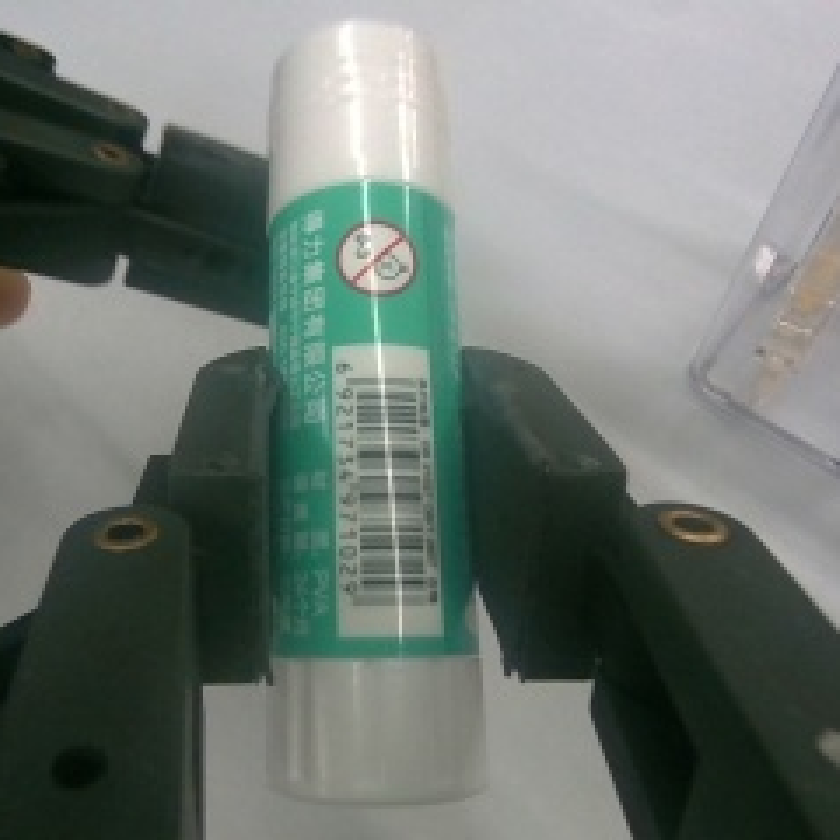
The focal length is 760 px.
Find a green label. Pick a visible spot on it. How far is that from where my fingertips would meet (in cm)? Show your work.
Where the fingertips would meet: at (370, 464), depth ≈ 11.2 cm
Green label: at (365, 344), depth ≈ 9.3 cm
Forward = object depth - fingertip depth = 9.3 - 11.2 = -1.9 cm
Right of the fingertips ≈ -0.2 cm
Down from the fingertips ≈ -1.6 cm
Distance = √(forward² + right² + down²) = √((-1.9)² + (-0.2)² + (-1.6)²) = 2.5 cm
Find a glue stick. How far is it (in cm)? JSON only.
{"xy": [376, 670], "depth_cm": 8.4}
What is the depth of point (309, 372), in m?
0.095
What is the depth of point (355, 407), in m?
0.092
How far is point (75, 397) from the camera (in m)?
0.208
